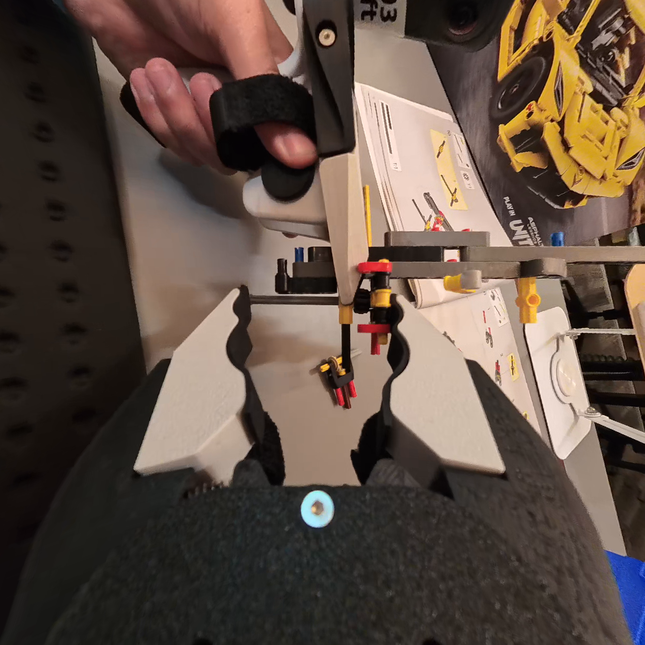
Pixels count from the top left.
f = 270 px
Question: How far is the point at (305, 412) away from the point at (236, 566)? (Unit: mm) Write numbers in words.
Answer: one hundred seventy-seven millimetres

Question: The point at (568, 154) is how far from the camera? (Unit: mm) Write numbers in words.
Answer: three hundred thirty-eight millimetres

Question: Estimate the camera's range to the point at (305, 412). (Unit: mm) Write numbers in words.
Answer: two hundred seventeen millimetres

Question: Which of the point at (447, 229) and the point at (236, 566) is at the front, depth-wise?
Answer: the point at (236, 566)

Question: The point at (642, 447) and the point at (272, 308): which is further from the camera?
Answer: the point at (642, 447)

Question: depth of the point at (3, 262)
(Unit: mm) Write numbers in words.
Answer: one hundred twenty-eight millimetres

